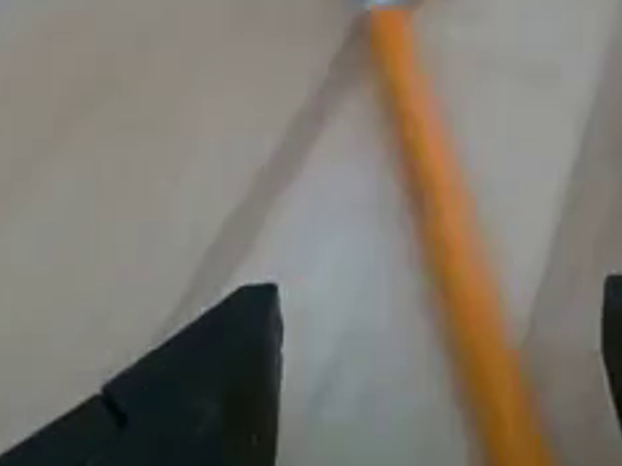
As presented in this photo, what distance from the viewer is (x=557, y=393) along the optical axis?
12.1 cm

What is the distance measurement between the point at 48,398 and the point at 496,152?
0.082 metres

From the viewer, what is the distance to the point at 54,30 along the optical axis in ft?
0.521

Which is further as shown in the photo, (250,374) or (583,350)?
(583,350)

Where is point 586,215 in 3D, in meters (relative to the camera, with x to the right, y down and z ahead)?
(0.046, -0.003, 0.140)

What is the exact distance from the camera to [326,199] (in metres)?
0.139

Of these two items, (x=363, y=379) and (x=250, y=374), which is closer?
(x=250, y=374)

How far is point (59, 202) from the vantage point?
13.5cm

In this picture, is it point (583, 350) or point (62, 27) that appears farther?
point (62, 27)

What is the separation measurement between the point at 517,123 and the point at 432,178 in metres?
0.024

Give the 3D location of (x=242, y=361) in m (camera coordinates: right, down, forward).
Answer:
(-0.006, 0.012, 0.085)

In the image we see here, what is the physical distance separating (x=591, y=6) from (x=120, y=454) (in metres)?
0.146

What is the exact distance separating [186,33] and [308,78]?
2.5cm

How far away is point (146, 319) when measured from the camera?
4.88 inches

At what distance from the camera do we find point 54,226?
0.132 m

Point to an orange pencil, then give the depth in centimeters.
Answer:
(459, 281), 12.9 centimeters

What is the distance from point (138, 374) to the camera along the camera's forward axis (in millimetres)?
81

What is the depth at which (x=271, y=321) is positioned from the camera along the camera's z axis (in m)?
0.097
